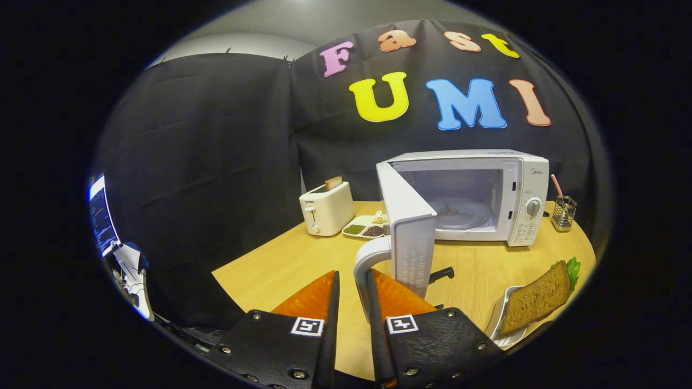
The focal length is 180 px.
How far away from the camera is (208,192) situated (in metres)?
0.717

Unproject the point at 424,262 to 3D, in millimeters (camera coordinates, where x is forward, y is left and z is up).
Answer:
(113, -57, -57)

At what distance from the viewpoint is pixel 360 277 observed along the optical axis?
12.5 cm

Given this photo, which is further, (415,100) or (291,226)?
(291,226)

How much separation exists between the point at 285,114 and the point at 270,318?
1.290 metres

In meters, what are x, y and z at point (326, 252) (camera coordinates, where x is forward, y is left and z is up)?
(0.508, 0.059, -0.198)

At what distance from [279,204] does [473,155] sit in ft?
3.517

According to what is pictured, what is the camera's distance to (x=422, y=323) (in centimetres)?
5.6

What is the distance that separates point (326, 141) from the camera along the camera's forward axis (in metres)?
1.048

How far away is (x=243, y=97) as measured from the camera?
0.801 m

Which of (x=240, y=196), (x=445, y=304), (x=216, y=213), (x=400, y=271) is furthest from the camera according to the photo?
(x=240, y=196)

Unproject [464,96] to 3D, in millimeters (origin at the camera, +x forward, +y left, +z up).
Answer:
(550, -519, 514)

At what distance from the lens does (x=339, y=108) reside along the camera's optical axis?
93.3 centimetres

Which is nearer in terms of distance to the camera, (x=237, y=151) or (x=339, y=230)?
(x=339, y=230)

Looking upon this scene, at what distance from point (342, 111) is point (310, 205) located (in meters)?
0.679

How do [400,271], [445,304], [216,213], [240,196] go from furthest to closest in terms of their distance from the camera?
[240,196] → [216,213] → [445,304] → [400,271]

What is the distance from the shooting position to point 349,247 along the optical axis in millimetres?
513

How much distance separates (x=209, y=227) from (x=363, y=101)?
111.3 cm

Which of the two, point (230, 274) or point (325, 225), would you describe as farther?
point (325, 225)

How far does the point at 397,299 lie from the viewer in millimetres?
89

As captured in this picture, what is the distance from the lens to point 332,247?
53.2cm

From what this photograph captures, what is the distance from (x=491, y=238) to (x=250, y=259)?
714 millimetres

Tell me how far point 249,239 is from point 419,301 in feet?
3.469
